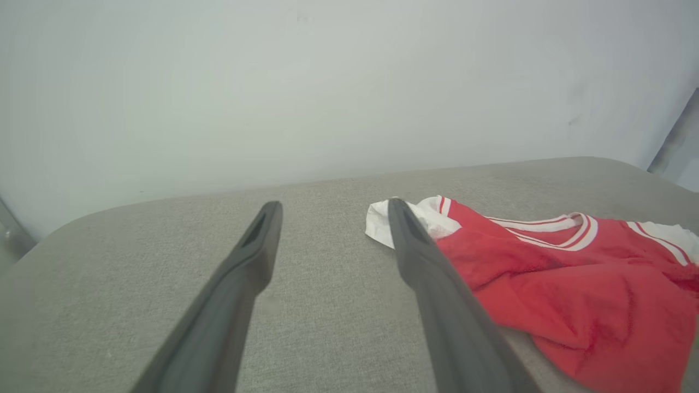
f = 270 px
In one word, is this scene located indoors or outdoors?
Indoors
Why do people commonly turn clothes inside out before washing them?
Turning clothes inside out helps protect the outer surface from fading and wear.
How far does the spot at pixel column 421, row 161 lie from the point of view of this shot? A rough figure will do. Say it as you would aloud.
Six hundred ninety-two millimetres
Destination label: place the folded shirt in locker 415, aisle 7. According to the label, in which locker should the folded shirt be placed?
Locker 415
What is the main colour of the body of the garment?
Bright red
The garment seen at column 573, row 283 is how far from the camera? A rough figure will do. Say it as you would aloud.
Two hundred four millimetres
what depth is the spot at pixel column 395, row 179 at
A rough figure will do. Say it as you would aloud.
Four hundred sixty-seven millimetres
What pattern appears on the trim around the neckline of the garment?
Contrasting stripes
